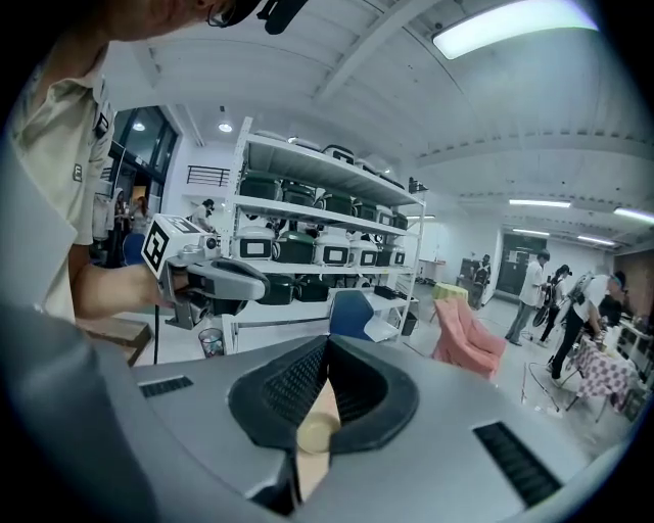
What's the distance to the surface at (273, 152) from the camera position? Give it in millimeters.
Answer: 955 millimeters
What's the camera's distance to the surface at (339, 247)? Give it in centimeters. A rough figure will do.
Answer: 129 centimeters
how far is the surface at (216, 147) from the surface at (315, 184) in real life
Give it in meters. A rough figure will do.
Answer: 7.15 meters
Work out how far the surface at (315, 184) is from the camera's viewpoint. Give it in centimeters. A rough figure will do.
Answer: 162 centimeters
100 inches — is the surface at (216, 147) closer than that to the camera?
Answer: no
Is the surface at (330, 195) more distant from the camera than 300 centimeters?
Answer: no
